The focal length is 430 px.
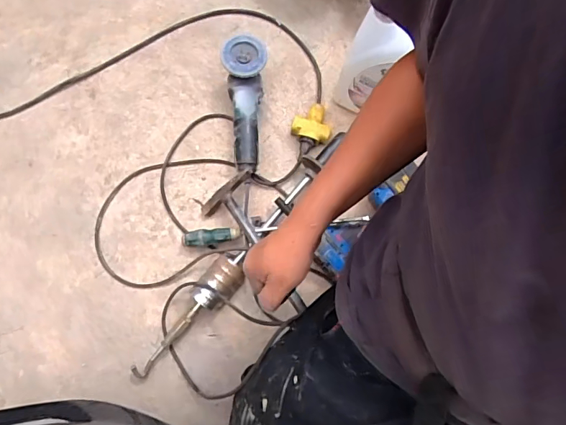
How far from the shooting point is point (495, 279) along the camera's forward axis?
0.942 feet

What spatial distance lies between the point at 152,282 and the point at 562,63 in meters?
0.809

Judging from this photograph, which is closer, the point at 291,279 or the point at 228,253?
the point at 291,279

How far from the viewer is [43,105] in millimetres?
977

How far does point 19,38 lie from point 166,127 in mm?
427

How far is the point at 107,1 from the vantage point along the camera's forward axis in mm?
1055

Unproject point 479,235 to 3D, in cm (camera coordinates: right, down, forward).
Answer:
(12.8, 1.5, 28.2)

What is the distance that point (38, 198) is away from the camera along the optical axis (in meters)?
0.908

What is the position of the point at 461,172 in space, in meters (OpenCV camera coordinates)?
(0.113, -0.025, 0.274)

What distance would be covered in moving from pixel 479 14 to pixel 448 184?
104 mm

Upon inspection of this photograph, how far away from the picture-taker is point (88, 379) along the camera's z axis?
2.749 feet

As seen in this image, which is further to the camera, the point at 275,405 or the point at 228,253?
the point at 228,253

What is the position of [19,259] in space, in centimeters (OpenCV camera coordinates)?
(-53.0, 9.5, 87.0)

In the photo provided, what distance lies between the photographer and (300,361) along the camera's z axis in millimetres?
611

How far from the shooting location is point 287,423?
0.629 metres

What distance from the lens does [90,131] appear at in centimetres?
96.0

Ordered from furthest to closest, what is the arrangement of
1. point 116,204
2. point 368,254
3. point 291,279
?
point 116,204
point 368,254
point 291,279

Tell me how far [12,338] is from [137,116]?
1.707 feet

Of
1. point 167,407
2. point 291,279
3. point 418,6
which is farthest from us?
point 167,407

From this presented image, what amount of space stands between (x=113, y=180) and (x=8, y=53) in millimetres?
415

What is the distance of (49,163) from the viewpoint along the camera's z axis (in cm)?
92.9

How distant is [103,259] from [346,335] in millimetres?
557

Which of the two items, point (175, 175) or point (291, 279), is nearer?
point (291, 279)
